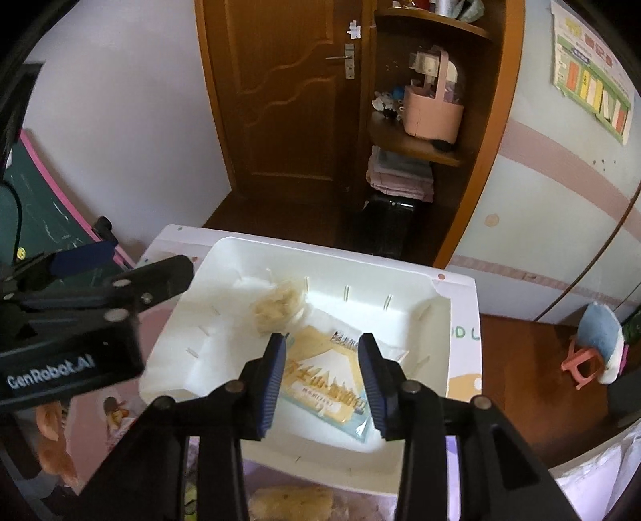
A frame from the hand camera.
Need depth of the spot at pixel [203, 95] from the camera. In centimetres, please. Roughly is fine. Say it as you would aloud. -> Ninety-eight centimetres.
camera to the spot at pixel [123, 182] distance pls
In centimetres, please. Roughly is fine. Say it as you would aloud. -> Seventy-two centimetres.
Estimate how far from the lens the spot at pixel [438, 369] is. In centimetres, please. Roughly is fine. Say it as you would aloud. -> Twenty-three centimetres.
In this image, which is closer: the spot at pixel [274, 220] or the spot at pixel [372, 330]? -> The spot at pixel [372, 330].
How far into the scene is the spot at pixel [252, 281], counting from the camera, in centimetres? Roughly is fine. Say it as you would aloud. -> Thirty-eight centimetres.
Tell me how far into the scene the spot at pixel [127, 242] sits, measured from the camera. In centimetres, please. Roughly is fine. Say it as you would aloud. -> Eighty-three centimetres.
